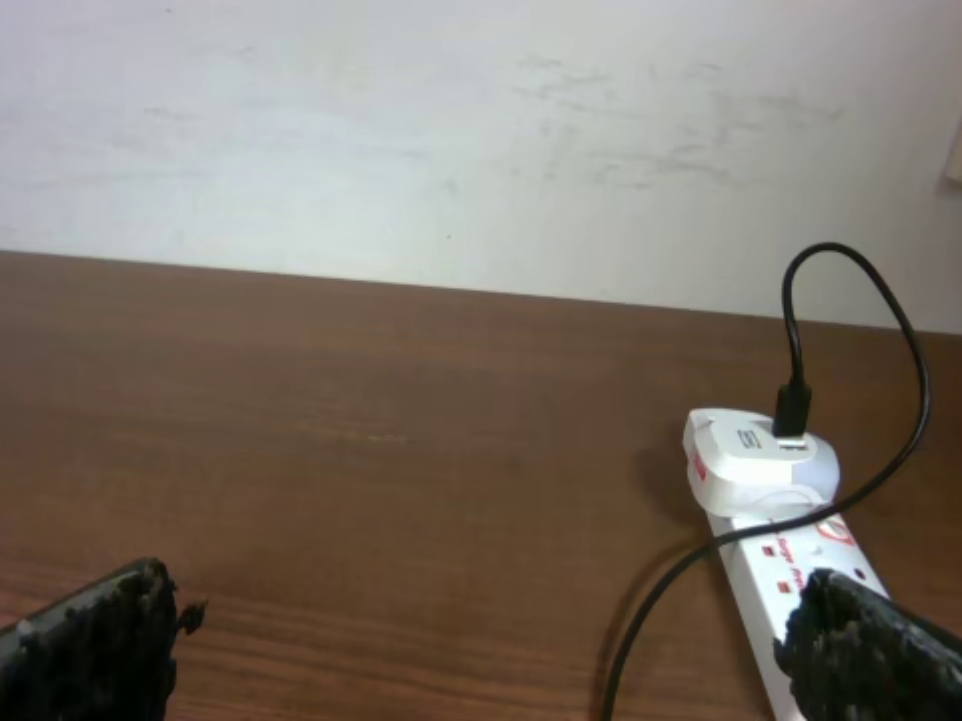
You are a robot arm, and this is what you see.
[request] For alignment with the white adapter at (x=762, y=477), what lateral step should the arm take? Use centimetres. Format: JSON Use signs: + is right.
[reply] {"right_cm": 13.4}
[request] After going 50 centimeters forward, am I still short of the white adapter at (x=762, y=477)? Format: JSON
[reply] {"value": false}
